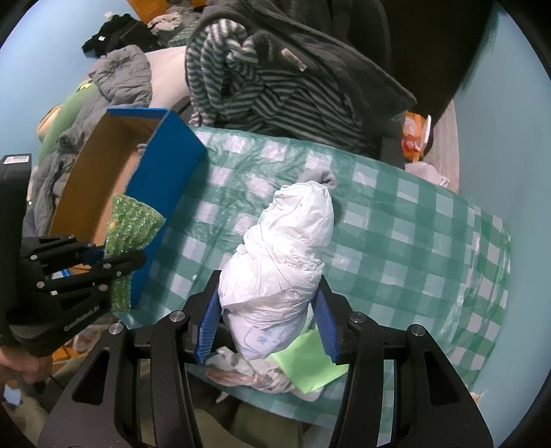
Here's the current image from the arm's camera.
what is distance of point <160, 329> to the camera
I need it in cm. 6.4 cm
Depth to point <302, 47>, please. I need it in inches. 11.8 in
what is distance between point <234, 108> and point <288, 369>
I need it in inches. 21.0 in
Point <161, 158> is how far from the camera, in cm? 25.1 cm
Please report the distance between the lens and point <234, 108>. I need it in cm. 46.8 cm
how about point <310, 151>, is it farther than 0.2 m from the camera Yes
